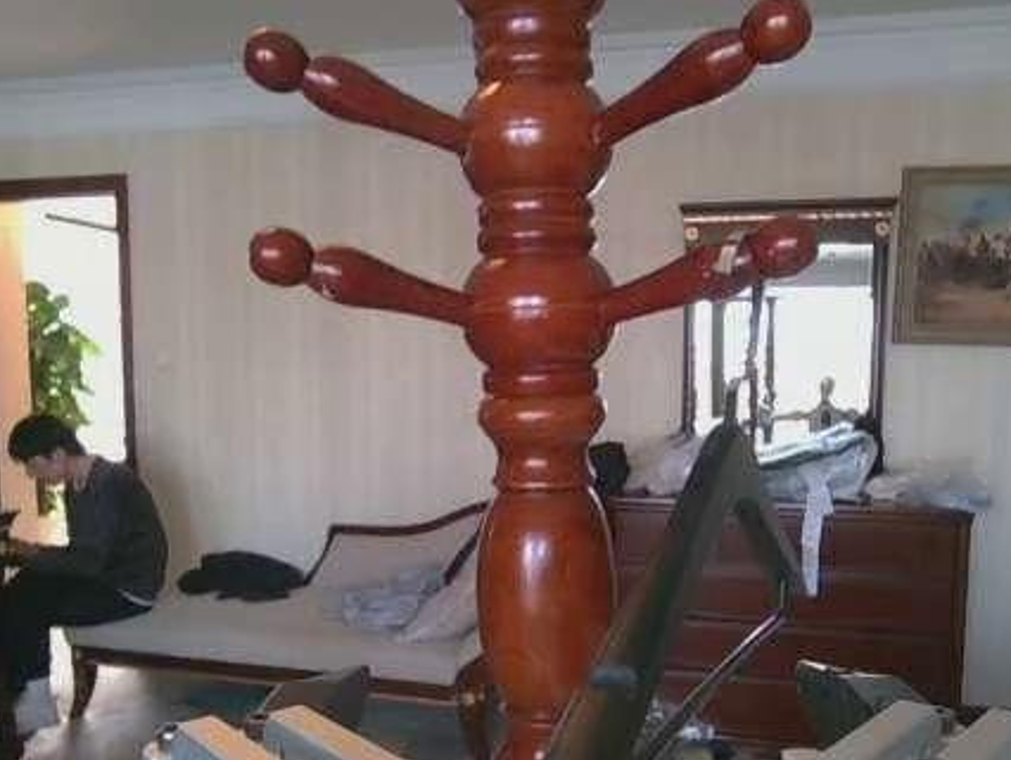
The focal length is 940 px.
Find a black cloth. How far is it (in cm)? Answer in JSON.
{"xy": [117, 540], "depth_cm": 334.2}
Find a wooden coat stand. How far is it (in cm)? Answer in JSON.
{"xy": [539, 307], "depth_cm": 50.3}
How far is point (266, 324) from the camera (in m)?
3.951
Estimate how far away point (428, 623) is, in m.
3.158
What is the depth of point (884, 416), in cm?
339.1
